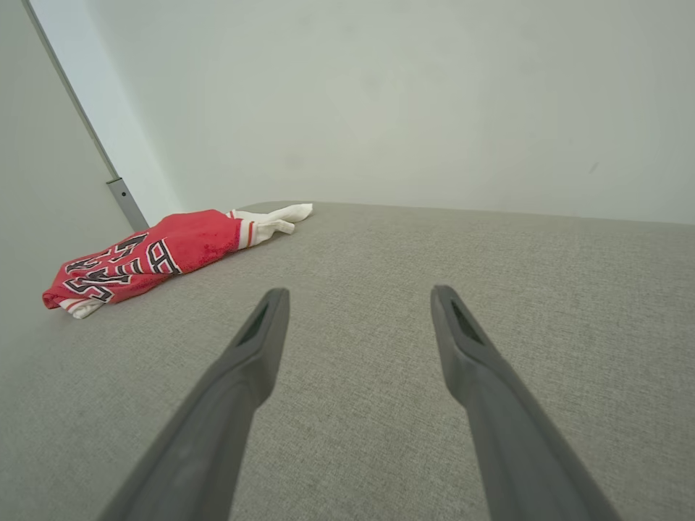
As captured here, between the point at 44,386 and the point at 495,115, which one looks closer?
the point at 44,386

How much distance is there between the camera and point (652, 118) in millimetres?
416

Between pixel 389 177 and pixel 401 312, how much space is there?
18.28 inches

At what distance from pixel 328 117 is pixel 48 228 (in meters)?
0.822

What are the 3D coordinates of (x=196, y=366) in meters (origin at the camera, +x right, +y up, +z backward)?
(-0.117, -0.082, -0.277)

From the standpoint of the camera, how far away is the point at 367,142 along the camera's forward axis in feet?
2.224

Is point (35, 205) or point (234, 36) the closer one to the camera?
point (234, 36)

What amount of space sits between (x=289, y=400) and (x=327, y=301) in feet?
0.317

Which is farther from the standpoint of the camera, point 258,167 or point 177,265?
point 258,167

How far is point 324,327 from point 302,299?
4.9cm

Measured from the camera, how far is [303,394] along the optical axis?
223mm

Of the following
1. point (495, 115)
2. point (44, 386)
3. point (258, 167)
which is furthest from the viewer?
point (258, 167)

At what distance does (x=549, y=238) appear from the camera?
314 mm

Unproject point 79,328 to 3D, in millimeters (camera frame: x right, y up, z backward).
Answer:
(-287, -73, -390)

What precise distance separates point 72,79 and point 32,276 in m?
0.521

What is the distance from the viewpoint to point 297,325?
282mm

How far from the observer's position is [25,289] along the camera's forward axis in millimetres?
951

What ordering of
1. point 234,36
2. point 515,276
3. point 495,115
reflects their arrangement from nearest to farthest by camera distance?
point 515,276, point 495,115, point 234,36

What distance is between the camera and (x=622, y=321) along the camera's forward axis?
0.671 ft

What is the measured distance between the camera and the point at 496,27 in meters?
0.478

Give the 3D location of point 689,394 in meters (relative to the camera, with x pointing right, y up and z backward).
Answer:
(0.170, -0.066, -0.155)

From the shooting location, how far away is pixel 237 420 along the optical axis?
0.241 feet

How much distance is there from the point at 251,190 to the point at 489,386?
941mm
